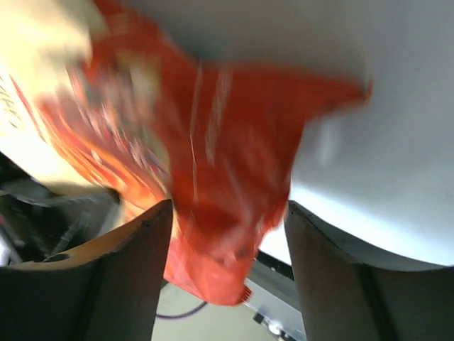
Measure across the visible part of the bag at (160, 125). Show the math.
Actual size ≈ 10.9 cm
Edge pixels: (68, 73), (287, 197)
Size in the image = sqrt((287 - 68)^2 + (197 - 73)^2) = 252 px
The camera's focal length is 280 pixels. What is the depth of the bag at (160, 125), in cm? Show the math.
Distance from the camera = focal length * actual size / size in the image = 280 * 10.9 / 252 = 12.1 cm
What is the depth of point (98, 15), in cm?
10.1
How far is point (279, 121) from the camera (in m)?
0.10
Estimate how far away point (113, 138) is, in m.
0.13
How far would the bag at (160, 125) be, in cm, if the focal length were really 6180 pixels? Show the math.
Distance from the camera = focal length * actual size / size in the image = 6180 * 10.9 / 252 = 267.3 cm
